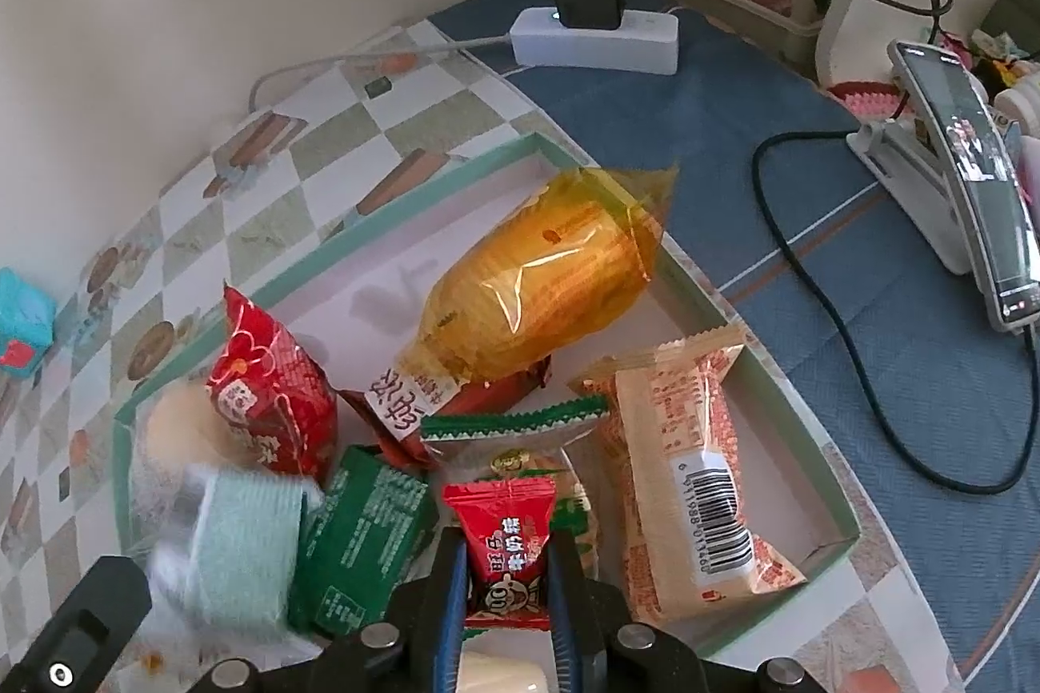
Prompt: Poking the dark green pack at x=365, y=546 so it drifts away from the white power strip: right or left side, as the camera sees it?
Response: Right

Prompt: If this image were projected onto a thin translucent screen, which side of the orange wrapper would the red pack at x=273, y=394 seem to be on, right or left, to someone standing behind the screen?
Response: Right

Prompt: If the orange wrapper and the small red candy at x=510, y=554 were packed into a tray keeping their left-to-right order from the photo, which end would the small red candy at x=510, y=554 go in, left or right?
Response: Left

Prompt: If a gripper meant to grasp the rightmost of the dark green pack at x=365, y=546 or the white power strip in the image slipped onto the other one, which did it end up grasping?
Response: The dark green pack

